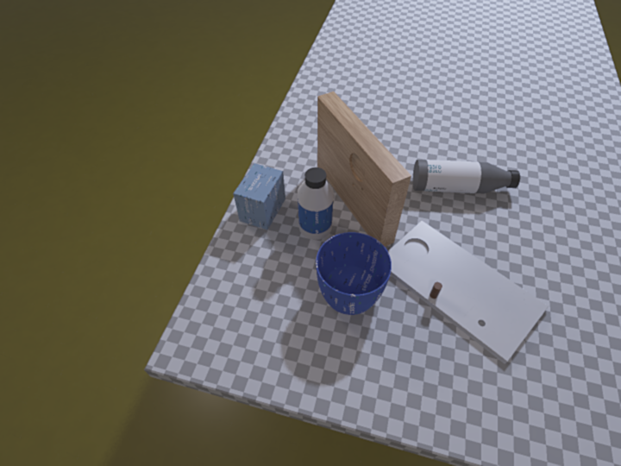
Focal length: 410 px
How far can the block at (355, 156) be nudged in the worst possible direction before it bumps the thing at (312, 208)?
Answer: 3.9 cm.
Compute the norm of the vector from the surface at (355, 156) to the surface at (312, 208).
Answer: 9.8 cm.
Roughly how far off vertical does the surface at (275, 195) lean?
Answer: 0°.
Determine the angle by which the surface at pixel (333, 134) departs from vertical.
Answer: 0°.
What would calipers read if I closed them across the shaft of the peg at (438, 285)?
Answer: 1.2 cm.
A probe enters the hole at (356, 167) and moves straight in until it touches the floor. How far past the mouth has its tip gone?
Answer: 0.4 cm.
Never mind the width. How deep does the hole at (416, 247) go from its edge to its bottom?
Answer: 0.5 cm.
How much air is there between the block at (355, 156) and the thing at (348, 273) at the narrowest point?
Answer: 3.8 cm.
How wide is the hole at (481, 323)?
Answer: 1.0 cm.
